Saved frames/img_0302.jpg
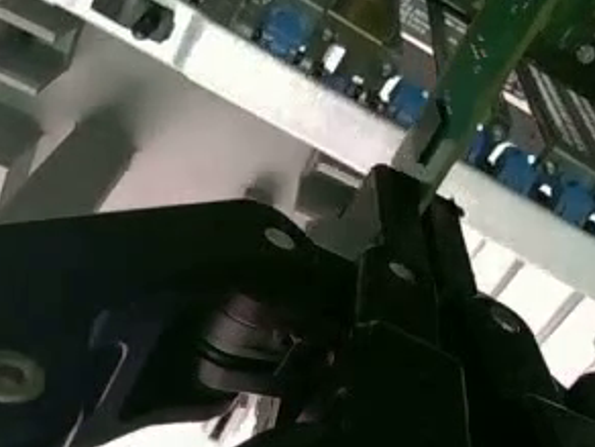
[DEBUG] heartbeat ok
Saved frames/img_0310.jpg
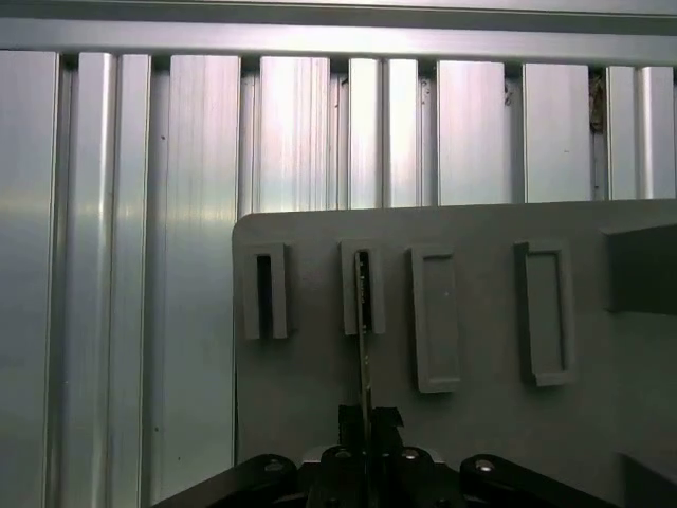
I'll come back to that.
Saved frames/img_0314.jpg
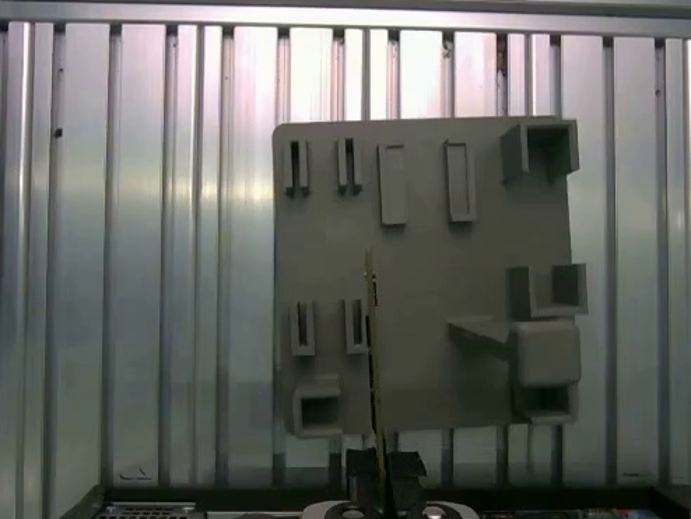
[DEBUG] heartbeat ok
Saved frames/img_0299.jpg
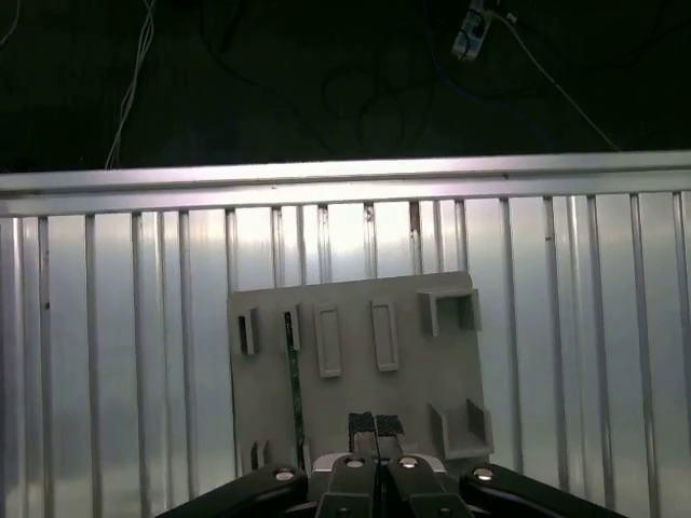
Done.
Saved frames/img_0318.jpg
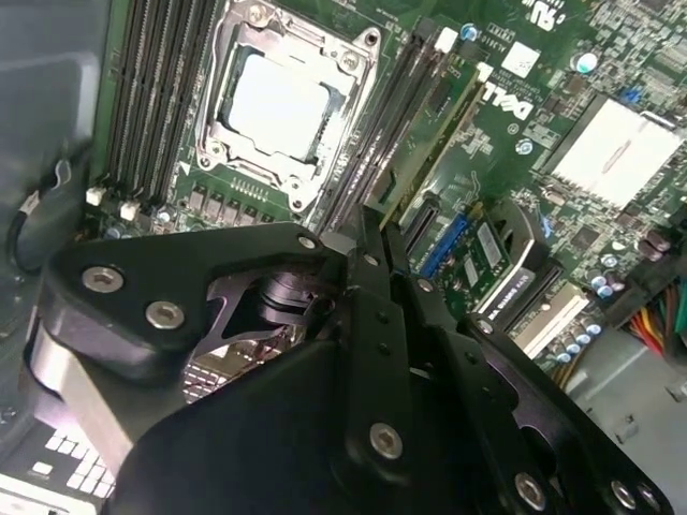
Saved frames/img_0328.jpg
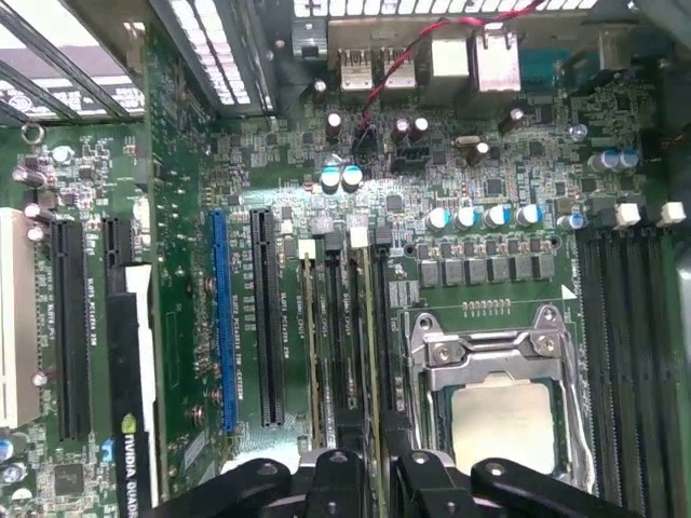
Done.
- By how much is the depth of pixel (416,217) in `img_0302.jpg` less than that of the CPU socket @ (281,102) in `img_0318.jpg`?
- 0.060 meters.
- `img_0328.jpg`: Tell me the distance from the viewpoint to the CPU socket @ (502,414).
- 0.180 meters.
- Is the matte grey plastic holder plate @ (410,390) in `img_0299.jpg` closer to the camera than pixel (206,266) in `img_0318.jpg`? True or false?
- False.
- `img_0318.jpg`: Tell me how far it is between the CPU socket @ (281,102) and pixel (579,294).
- 0.195 meters.
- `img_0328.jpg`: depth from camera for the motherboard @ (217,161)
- 0.186 meters.
